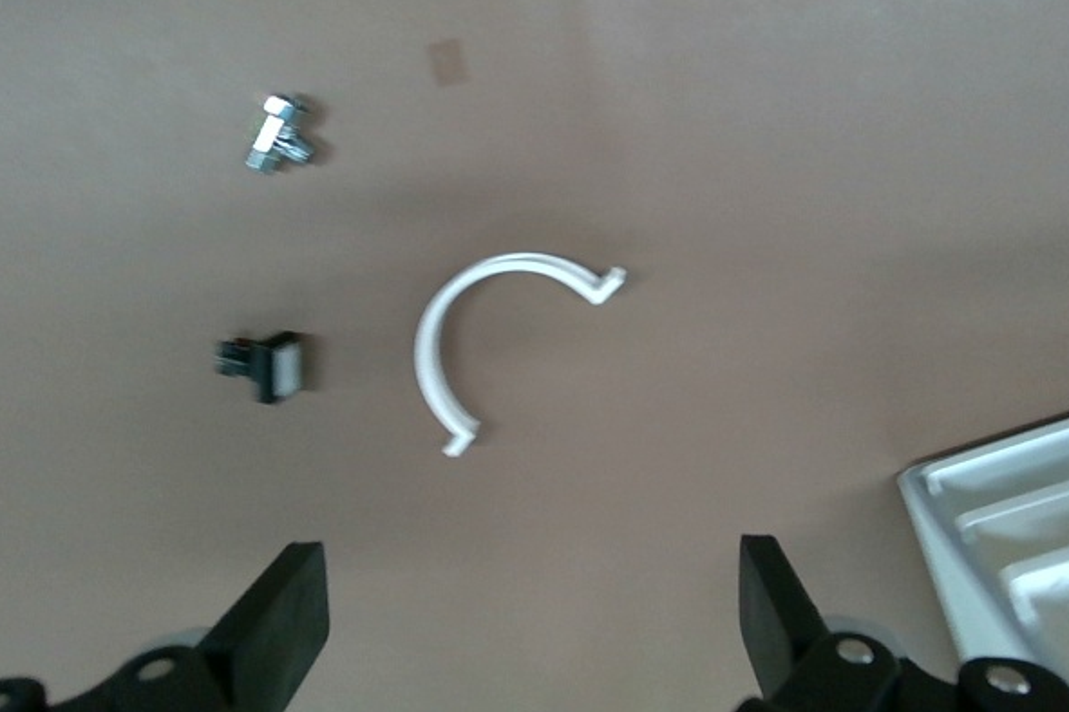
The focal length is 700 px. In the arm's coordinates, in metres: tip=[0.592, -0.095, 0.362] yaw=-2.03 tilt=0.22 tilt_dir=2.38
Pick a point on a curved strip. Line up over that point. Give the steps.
Curved strip: pixel (429, 353)
Spot straight below the gripper: (598, 223)
Error right in the image: about -0.130 m
Error up in the image: about -0.096 m
Image right, in the arm's axes = (cos(yaw), sin(yaw)) = (cos(-2.03), sin(-2.03)) = (-0.443, -0.896)
Image up, in the arm's axes = (-sin(yaw), cos(yaw)) = (0.896, -0.443)
Move = error right * image right + error up * image up = -0.130 * (-0.443, -0.896) + (-0.096) * (0.896, -0.443) = (-0.028, 0.159) m
Goal = tip + move = (0.592, -0.095) + (-0.028, 0.159) = (0.564, 0.064) m
Length of the move = sqrt((-0.028)^2 + 0.159^2) = 0.161 m
Lined up already (within 0.02 m)? 0.161 >= 0.02, so no
